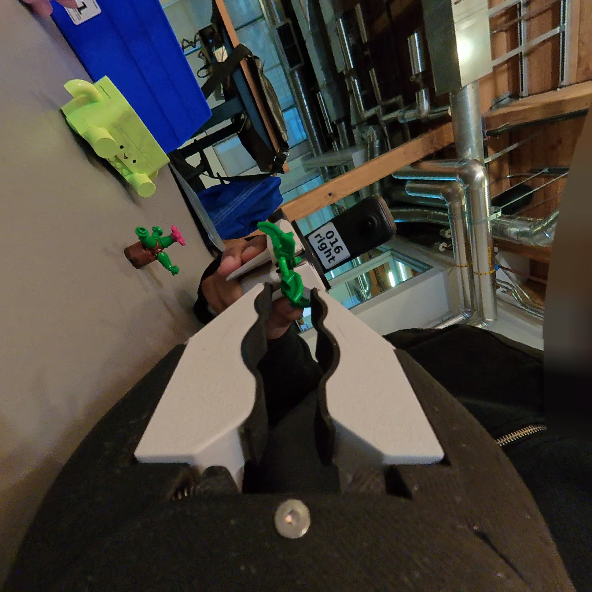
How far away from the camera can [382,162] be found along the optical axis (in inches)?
115.52

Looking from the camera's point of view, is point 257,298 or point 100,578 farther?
point 257,298

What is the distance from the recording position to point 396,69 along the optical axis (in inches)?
147.29

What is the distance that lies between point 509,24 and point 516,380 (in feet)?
11.764

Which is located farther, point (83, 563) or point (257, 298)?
point (257, 298)

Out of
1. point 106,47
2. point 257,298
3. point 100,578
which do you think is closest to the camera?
point 100,578

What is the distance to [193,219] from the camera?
20.82 inches

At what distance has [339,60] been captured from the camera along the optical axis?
4.256m

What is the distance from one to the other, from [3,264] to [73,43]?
0.356 meters

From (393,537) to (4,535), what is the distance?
89 mm

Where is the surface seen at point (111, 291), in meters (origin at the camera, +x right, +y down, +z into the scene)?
(-0.101, -0.001, 0.163)

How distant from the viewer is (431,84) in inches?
112.87

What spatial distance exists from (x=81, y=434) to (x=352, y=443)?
0.094 meters

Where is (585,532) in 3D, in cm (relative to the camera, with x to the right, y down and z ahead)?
(18.1, 14.9, 17.2)

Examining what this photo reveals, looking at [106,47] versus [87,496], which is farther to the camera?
[106,47]

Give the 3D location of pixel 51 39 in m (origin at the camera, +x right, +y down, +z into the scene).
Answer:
(-0.217, -0.225, 0.283)

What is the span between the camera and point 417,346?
14.27 inches

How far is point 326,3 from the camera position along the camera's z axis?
3.960 metres

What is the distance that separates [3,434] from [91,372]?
0.137 ft

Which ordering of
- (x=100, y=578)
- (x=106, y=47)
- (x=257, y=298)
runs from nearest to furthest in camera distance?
(x=100, y=578) → (x=257, y=298) → (x=106, y=47)

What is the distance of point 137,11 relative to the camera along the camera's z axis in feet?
1.061

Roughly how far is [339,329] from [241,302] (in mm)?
41

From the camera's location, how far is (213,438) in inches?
2.53
